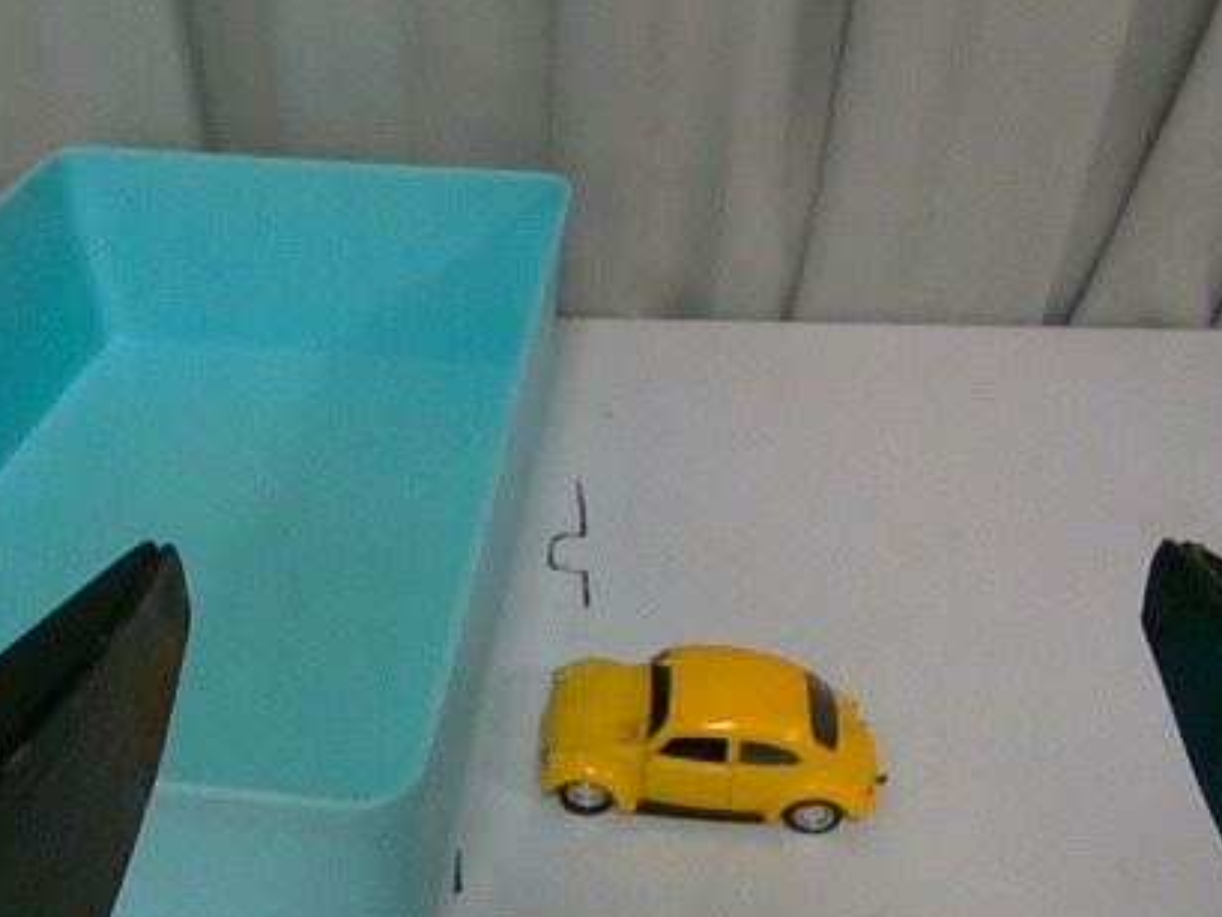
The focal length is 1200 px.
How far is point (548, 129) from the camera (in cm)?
56.0
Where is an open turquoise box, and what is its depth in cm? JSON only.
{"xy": [126, 467], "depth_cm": 51.4}
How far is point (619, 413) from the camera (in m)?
0.554
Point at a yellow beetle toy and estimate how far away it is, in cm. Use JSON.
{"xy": [718, 736], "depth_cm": 35.5}
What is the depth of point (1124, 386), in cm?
58.1
